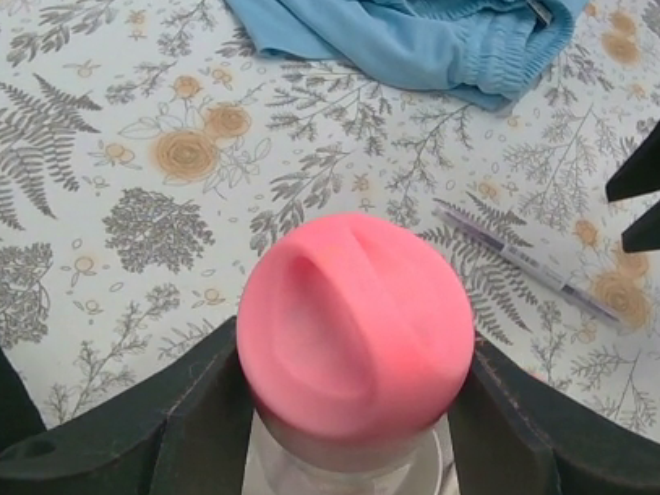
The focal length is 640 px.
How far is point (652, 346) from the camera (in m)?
0.43
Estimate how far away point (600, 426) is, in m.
0.09
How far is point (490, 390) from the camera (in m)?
0.10
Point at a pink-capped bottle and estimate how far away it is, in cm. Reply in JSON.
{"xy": [355, 315], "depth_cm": 10.2}
